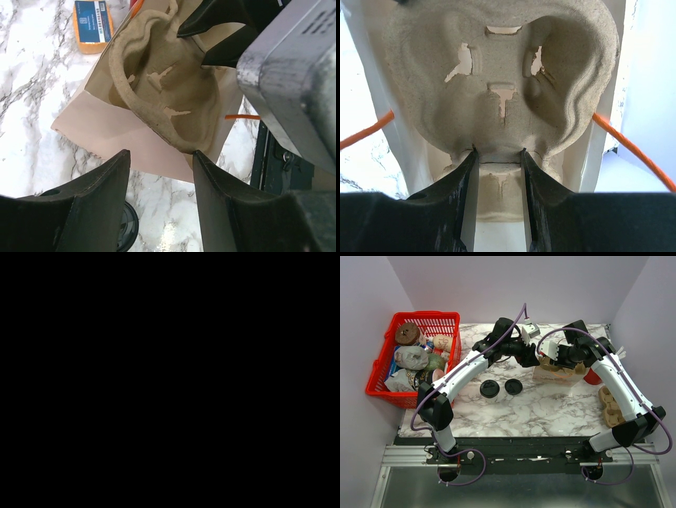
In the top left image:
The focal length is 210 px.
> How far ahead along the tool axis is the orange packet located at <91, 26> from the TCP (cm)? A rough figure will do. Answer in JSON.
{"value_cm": 34}
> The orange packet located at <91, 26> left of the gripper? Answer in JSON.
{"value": true}
